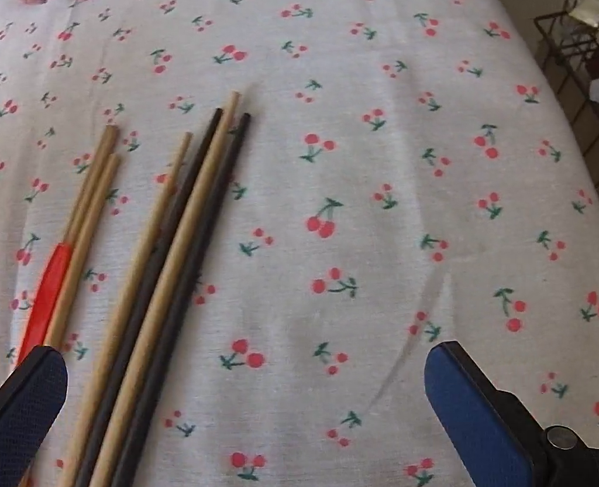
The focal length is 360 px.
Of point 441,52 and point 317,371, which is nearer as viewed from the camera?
point 317,371

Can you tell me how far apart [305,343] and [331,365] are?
1.3cm

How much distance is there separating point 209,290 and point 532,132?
0.166m

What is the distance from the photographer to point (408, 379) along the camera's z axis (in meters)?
0.157

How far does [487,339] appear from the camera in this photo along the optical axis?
0.158 meters

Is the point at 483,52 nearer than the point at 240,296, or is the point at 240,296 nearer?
the point at 240,296

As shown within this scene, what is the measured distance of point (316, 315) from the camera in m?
0.169

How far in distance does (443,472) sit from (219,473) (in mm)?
87

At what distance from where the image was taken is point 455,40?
0.667 feet

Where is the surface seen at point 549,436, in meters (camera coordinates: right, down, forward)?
(0.054, 0.041, 0.074)

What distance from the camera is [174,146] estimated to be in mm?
200

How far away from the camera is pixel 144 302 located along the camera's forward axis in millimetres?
175

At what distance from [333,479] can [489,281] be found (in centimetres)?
9.8

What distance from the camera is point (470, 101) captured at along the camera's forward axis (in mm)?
191

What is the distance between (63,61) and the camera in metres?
0.227

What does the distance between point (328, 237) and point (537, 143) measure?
11.1cm

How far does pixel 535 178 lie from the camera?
0.175m

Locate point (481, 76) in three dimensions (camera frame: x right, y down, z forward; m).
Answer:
(0.095, -0.082, 0.195)

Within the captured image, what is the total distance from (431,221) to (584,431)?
114 mm

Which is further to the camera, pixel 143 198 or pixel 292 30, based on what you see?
pixel 292 30

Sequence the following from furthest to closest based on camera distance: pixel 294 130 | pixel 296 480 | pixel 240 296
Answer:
1. pixel 294 130
2. pixel 240 296
3. pixel 296 480

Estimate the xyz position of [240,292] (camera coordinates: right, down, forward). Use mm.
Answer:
(-24, 20, 175)

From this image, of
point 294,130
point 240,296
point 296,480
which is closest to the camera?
point 296,480
